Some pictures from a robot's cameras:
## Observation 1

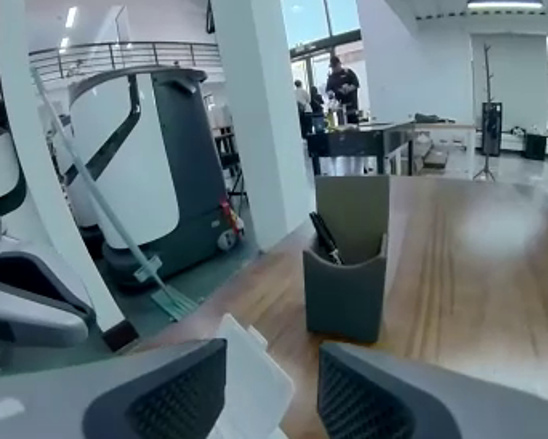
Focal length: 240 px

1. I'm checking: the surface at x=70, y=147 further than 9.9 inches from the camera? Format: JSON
{"value": true}
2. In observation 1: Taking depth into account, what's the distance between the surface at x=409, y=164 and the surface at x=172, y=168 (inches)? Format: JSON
{"value_in": 79.3}
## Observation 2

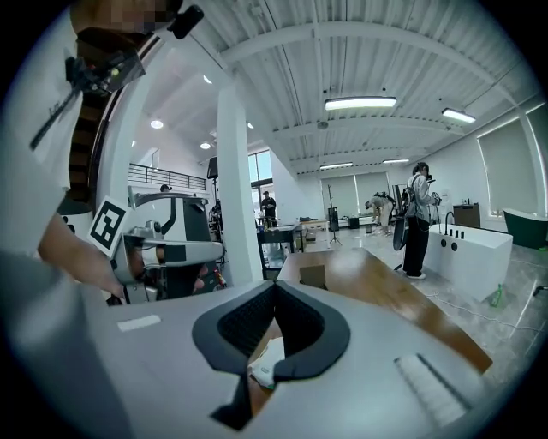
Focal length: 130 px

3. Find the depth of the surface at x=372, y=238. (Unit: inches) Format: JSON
{"value_in": 131.6}
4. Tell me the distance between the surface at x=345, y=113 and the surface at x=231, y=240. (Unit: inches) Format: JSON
{"value_in": 116.5}
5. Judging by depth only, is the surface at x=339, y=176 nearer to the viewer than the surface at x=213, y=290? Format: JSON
{"value": false}
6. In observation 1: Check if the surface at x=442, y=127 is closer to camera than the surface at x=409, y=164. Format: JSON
{"value": false}
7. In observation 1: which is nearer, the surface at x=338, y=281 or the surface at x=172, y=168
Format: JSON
{"value": "surface at x=338, y=281"}
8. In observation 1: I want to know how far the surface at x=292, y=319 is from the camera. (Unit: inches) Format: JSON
{"value_in": 11.3}
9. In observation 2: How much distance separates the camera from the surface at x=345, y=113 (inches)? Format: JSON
{"value_in": 75.7}
